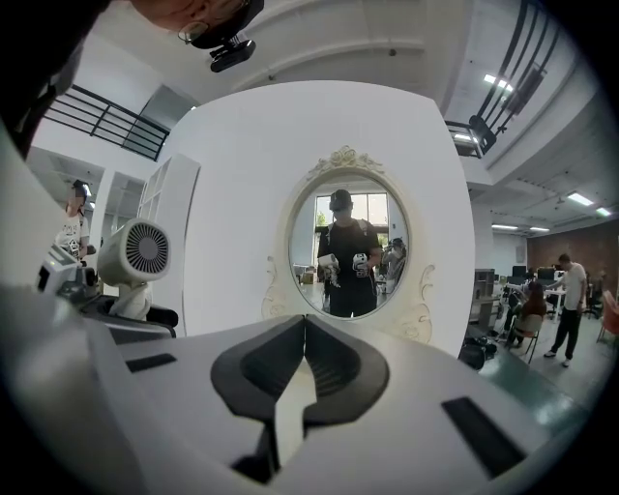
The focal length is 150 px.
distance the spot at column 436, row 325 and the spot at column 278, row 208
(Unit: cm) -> 75.1 cm.
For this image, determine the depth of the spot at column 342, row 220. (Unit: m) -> 0.541 m.
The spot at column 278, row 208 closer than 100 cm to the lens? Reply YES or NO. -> YES.
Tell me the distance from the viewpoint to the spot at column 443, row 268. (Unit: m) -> 0.379 m.
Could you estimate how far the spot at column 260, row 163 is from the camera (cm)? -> 68.7 cm.
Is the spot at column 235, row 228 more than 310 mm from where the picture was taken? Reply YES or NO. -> YES.
